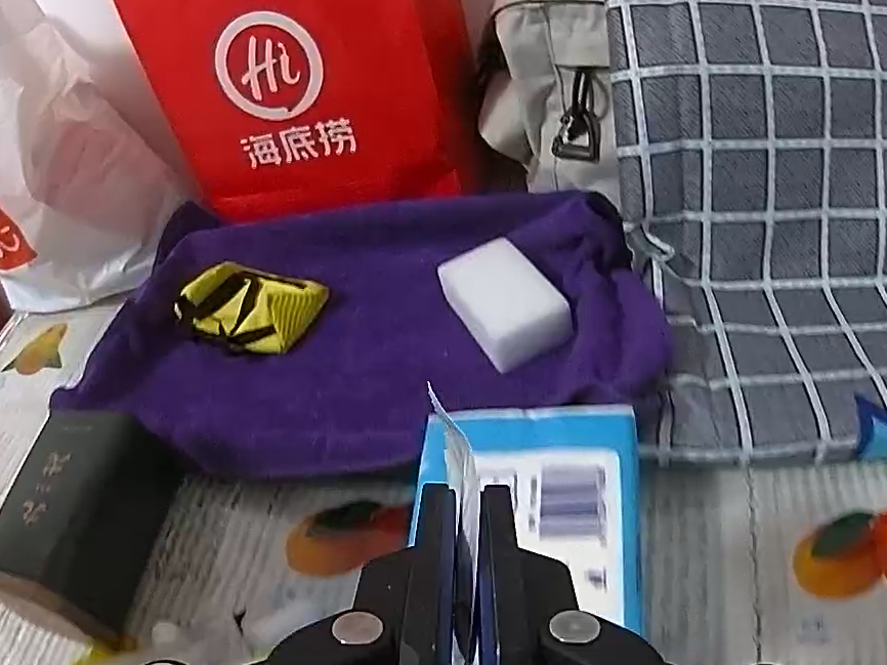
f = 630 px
Distance (the light grey fabric bag at 545,63, the sponge block at 505,303) (cm) = 17.4
the sponge block breadth (cm) = 5.3
